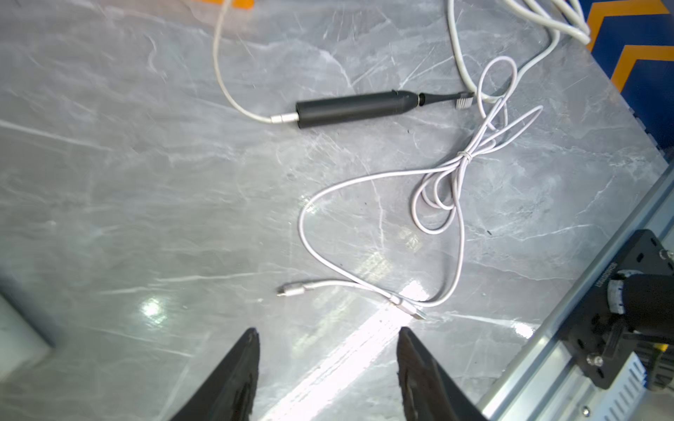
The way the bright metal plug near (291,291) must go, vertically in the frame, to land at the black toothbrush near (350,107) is up.
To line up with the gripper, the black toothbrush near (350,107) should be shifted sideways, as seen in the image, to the left.
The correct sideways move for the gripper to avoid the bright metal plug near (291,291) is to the right.
